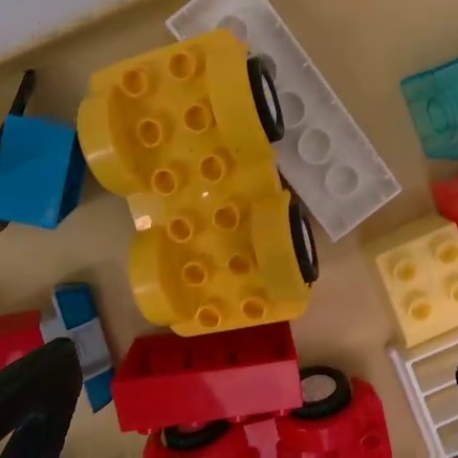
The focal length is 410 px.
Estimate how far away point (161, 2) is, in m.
0.150
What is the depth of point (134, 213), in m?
0.135
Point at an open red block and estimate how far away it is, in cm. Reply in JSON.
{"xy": [206, 379], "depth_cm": 14.1}
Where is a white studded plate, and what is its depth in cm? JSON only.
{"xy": [314, 144], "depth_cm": 15.2}
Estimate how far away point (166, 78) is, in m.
0.123
